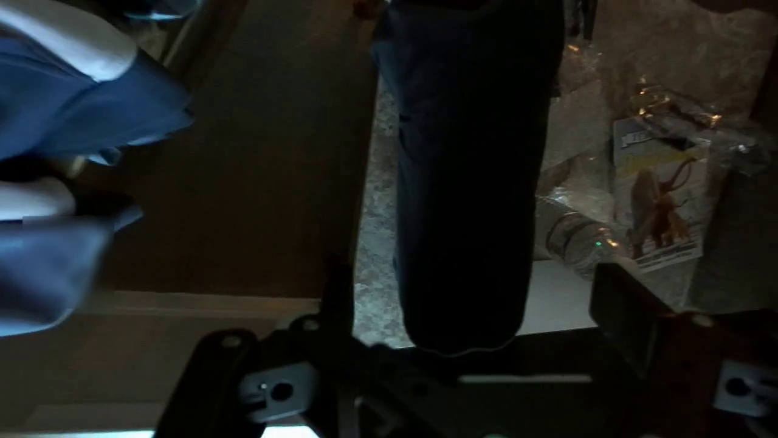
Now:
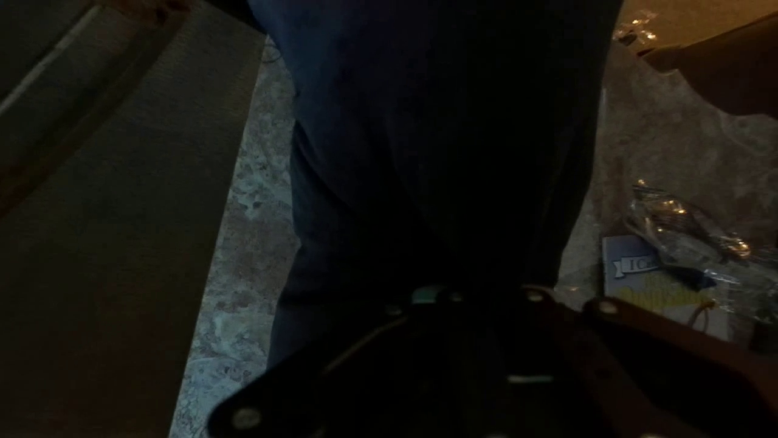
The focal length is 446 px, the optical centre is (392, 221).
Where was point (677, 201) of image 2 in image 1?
[665, 91]
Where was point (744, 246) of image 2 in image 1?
[714, 117]
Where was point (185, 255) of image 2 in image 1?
[295, 155]
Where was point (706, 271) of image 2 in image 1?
[688, 137]
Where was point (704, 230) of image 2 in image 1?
[681, 111]
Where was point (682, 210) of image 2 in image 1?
[667, 99]
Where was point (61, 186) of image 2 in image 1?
[199, 111]
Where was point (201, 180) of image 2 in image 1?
[298, 94]
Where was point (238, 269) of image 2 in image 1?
[383, 166]
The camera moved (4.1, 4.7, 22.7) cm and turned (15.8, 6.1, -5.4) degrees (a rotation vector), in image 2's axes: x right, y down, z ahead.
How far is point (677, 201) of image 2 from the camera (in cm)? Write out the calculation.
In image 1: (665, 91)
Lens distortion: small
With the camera's turn undone = (665, 91) rotated by (-15.8, -6.1, 5.4) degrees = (600, 243)
Disparity in x = 600 - 677 = -77 px
Pixels from centre = 600 - 392 = 208 px
Depth = (focal length * move right - pixels from centre * move ahead) / disparity = (446 * 4.1 - 208 * 22.7) / (-77) = (1828.6 - 4721.6) / (-77) = -2893 / (-77) = 37.6 cm
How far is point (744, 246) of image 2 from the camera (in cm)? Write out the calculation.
In image 1: (714, 117)
Lens distortion: small
With the camera's turn undone = (714, 117) rotated by (-15.8, -6.1, 5.4) degrees = (644, 270)
Disparity in x = 644 - 744 = -100 px
Pixels from centre = 644 - 392 = 252 px
Depth = (focal length * move right - pixels from centre * move ahead) / disparity = (446 * 4.1 - 252 * 22.7) / (-100) = (1828.6 - 5720.4) / (-100) = -3891.8 / (-100) = 38.9 cm
